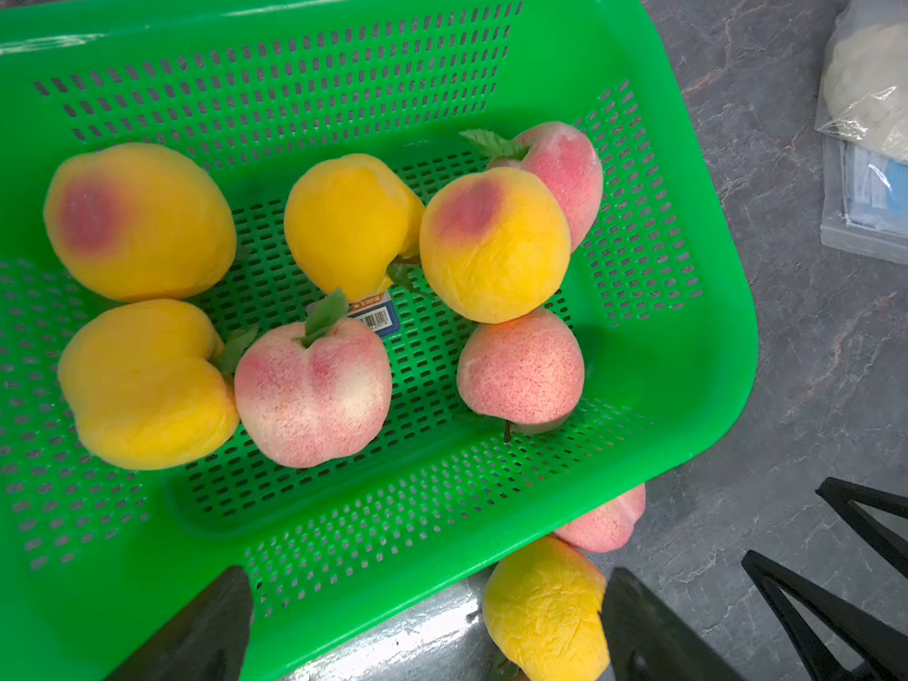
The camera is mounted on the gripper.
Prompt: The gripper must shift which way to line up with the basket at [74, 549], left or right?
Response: Left

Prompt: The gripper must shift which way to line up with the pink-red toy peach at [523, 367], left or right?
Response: Right

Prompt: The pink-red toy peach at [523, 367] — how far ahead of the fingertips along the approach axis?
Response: Approx. 12.9 centimeters

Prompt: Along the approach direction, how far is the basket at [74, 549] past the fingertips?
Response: Approx. 5.7 centimeters

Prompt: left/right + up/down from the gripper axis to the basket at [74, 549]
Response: 14.6 centimeters left and 5.6 centimeters down

